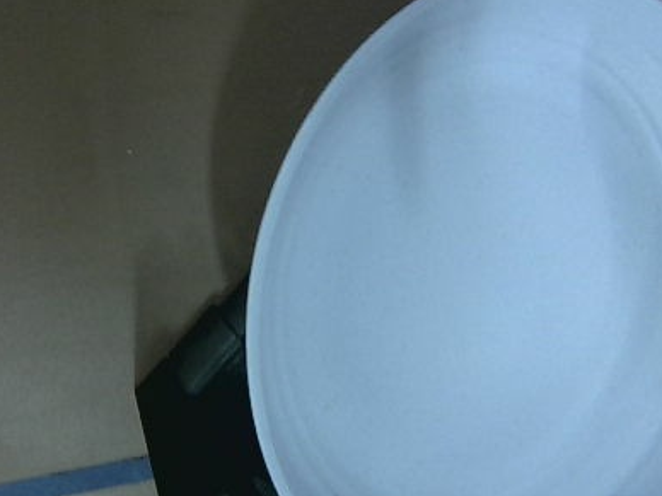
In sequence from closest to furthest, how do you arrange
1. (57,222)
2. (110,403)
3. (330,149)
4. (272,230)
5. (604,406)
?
(272,230), (330,149), (57,222), (110,403), (604,406)

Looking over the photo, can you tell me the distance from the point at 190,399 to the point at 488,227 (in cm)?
11.7

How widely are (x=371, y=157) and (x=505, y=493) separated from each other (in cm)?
13.1

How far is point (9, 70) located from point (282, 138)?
88 mm

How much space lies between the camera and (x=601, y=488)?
0.290 meters

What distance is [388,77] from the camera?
23.0 cm

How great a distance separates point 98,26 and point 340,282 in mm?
109

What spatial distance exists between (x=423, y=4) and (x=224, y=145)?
0.082m

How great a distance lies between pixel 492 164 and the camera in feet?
0.889

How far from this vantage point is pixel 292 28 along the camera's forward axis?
0.254 meters

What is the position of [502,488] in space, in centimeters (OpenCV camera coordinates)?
(6.1, 8.5, 28.5)

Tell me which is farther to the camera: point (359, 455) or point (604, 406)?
point (604, 406)

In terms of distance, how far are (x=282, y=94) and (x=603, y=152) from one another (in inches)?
4.57

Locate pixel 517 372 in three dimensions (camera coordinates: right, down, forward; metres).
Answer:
(0.068, 0.046, 0.293)

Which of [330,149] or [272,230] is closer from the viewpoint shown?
[272,230]

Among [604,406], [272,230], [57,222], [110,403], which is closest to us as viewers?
[272,230]

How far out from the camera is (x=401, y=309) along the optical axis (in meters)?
0.271

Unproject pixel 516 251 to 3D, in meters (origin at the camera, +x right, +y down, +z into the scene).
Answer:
(0.066, 0.001, 0.284)

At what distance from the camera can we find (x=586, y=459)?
0.293 m

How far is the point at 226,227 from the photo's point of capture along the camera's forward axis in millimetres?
267

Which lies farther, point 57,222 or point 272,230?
point 57,222

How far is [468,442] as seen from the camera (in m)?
0.286

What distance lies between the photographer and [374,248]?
0.851 feet
